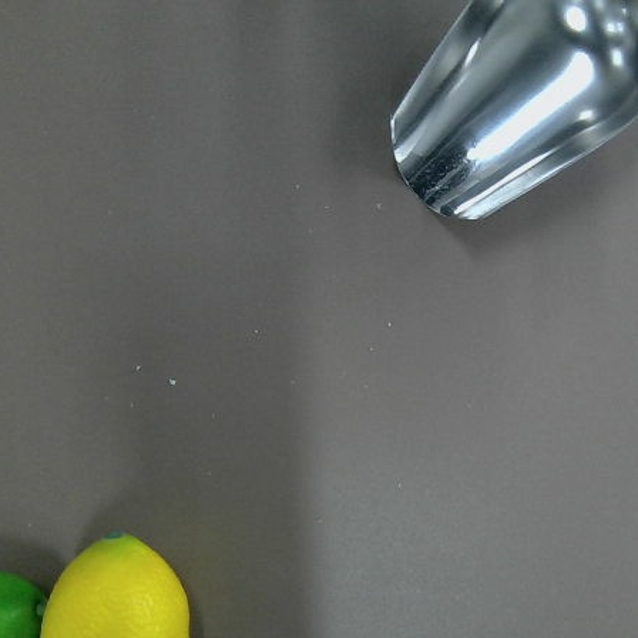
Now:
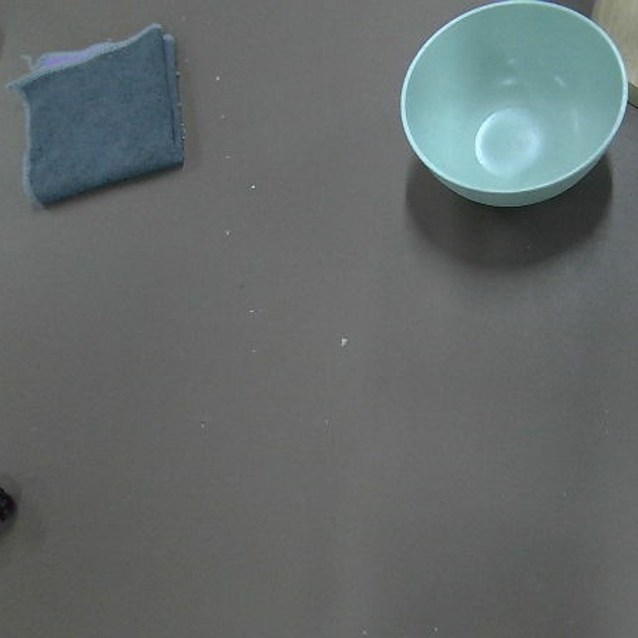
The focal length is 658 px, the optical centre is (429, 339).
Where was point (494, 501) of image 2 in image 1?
[37, 227]
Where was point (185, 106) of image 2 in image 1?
out of view
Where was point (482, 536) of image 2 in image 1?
[25, 265]
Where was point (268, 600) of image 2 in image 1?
out of view
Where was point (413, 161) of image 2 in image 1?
out of view
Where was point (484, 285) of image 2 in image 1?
out of view
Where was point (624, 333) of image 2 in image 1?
[173, 27]
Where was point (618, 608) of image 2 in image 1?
[173, 324]
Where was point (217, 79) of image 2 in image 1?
out of view
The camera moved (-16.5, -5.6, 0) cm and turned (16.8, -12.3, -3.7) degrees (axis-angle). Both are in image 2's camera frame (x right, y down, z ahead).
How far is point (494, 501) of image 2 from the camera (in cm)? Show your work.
Match in image 1: (37, 227)
Lens distortion: small
Corrected for the turn = (37, 227) rotated by (-16.8, 12.3, 3.7) degrees = (214, 405)
Parallax in x = 214 − 494 = -280 px
Pixels from centre = 214 − 429 = -215 px
Depth = (focal length × move right − pixels from centre × move ahead) / parallax = (658 × (-16.5) − (-215) × 0) / (-280) = (-10857 − 0) / (-280) = -10857 / (-280) = 38.8 cm
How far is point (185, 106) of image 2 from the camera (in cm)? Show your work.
Match in image 1: out of view, so can't triangulate
Estimated depth ≈ 50.2 cm
